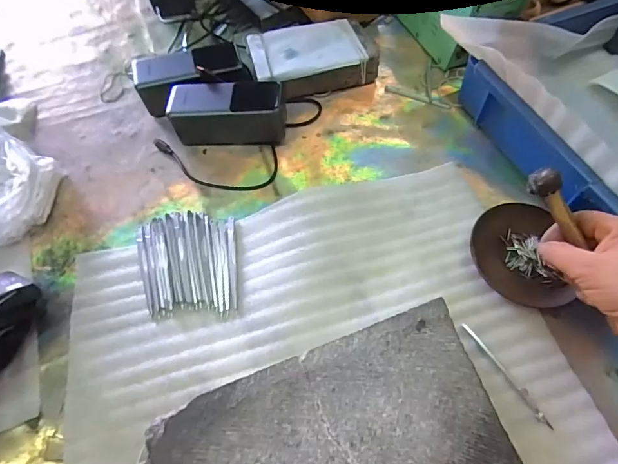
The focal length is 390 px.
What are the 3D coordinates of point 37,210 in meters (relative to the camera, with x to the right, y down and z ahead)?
(-0.292, -0.023, 0.447)

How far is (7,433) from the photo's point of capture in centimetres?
35.4

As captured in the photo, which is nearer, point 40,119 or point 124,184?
point 124,184

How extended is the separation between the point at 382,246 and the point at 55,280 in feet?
1.12

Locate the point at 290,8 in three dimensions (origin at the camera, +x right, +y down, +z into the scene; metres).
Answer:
(-0.026, -0.324, 0.572)

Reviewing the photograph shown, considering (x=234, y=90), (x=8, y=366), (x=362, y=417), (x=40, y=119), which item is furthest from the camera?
(x=40, y=119)

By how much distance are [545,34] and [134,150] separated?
522 mm

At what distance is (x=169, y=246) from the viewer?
0.42 metres

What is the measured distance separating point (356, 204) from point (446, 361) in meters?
0.19

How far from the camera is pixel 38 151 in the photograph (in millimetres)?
501

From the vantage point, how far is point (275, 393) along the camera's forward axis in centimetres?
30.1

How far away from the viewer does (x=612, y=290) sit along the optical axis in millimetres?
281

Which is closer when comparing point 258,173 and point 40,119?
point 258,173

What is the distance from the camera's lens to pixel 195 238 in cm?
42.5

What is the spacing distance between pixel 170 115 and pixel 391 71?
1.002 ft

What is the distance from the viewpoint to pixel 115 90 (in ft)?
1.82

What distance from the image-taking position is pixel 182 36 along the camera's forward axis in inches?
23.66

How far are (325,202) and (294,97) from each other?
0.17 m

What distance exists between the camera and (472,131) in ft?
1.60

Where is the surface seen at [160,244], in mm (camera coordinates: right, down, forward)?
(-153, 13, 423)

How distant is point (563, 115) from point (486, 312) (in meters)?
0.20

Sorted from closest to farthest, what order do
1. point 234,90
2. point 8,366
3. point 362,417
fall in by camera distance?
point 362,417, point 8,366, point 234,90
